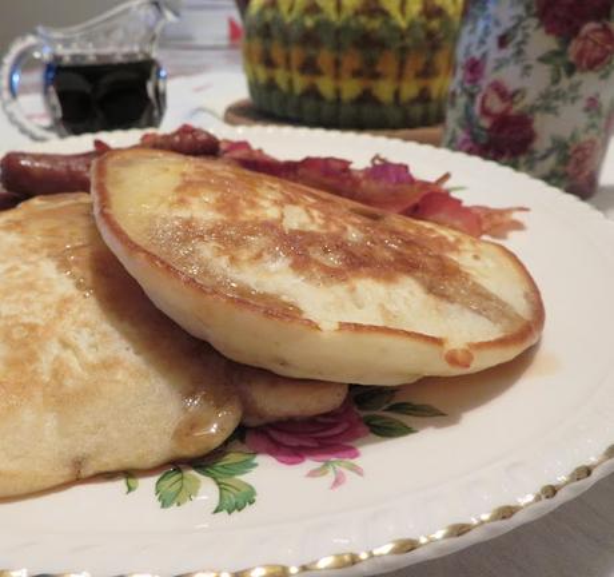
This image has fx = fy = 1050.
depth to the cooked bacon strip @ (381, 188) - 351 mm
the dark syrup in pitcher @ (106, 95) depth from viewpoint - 514 mm
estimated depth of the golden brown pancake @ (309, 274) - 247 mm
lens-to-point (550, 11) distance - 384 mm
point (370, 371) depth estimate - 235 mm
